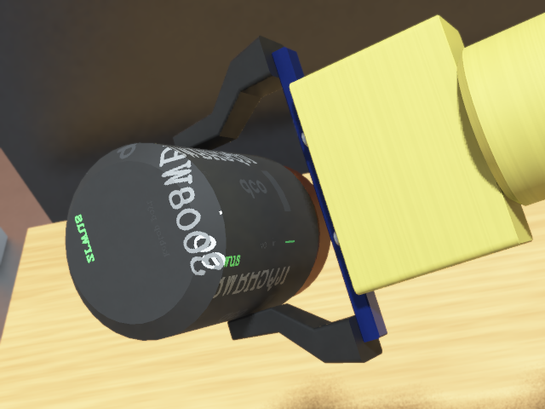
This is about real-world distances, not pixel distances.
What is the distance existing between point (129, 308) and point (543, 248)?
17.62 inches

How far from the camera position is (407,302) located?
60.0 centimetres

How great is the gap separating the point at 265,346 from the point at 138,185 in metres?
0.389

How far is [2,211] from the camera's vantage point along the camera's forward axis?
2002 mm

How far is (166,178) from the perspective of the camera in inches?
9.07

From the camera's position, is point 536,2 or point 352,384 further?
point 536,2

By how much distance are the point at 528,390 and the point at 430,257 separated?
1.137ft

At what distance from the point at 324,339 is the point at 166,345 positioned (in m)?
0.400

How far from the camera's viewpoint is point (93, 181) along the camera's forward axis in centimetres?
24.3

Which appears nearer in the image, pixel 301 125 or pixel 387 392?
pixel 301 125

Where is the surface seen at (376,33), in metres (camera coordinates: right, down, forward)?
(0.092, -0.151, 0.679)

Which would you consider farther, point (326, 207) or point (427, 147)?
point (326, 207)

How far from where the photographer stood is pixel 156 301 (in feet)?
0.762

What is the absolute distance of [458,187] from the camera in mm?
224

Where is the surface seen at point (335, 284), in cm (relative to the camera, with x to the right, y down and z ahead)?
(5.1, 6.5, 62.8)

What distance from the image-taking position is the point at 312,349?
251 millimetres

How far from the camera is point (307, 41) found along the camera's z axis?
2.240ft
